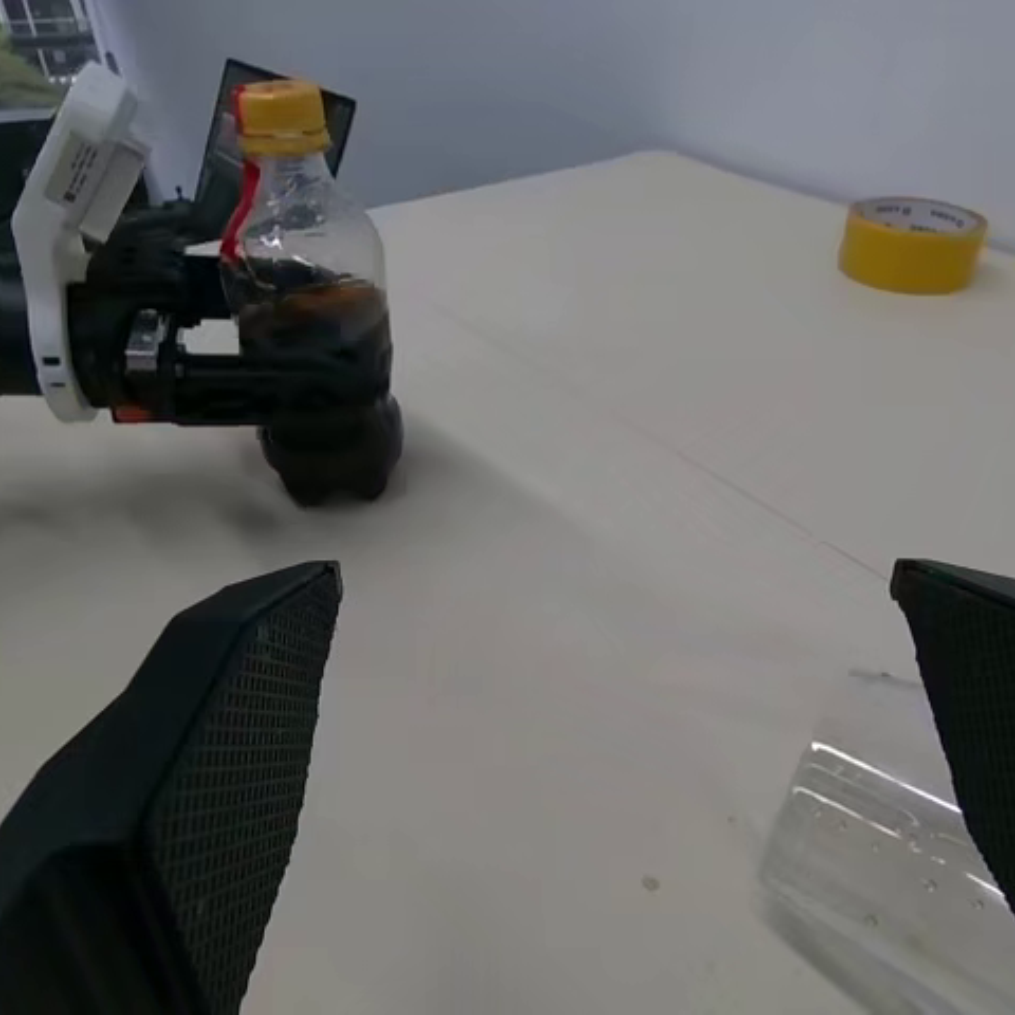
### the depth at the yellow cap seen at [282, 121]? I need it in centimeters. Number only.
28.5

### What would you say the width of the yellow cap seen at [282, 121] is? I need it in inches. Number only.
1.2

